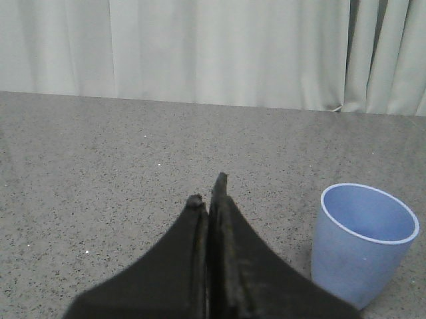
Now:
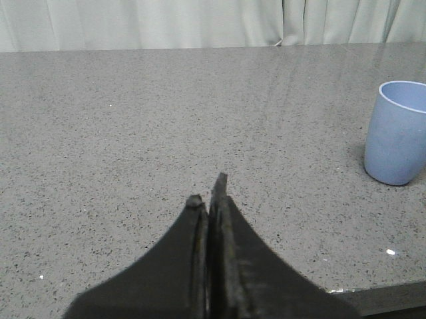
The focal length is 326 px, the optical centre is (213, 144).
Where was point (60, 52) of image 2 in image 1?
[117, 98]
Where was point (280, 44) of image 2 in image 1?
[339, 110]
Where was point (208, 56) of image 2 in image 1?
[262, 117]
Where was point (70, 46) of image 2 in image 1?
[127, 94]
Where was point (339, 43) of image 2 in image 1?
[405, 114]
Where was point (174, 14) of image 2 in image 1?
[232, 72]
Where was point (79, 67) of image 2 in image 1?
[133, 117]
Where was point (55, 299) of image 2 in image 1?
out of view
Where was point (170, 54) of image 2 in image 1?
[223, 111]
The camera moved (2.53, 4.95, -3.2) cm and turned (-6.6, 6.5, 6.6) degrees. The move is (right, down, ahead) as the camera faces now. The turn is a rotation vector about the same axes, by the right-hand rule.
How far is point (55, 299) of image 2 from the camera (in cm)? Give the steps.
In image 1: out of view, so can't triangulate
Depth ~ 26.7 cm
